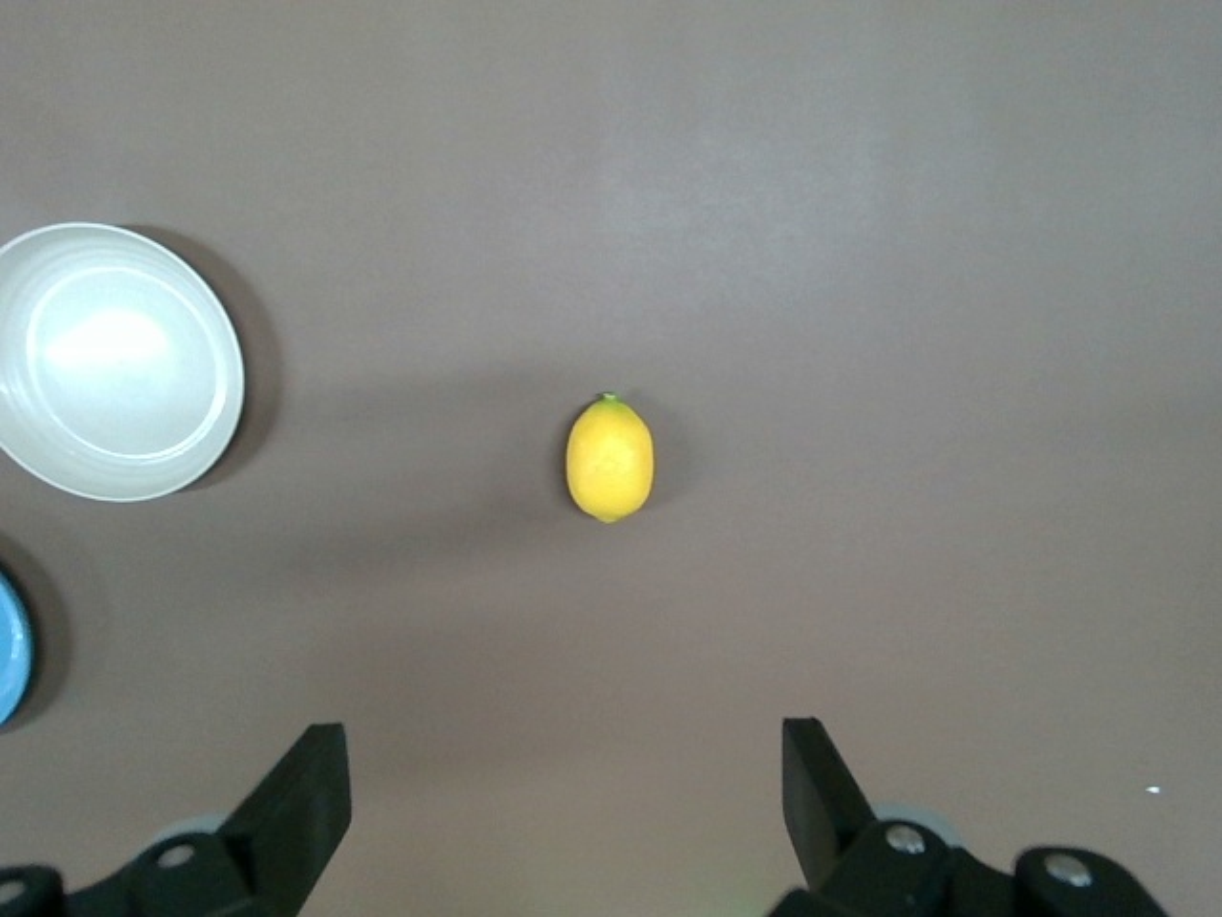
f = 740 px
Please tell me how long the lemon is.
=> 91 mm
What width must the gripper clear to close on the lemon?
=> 59 mm
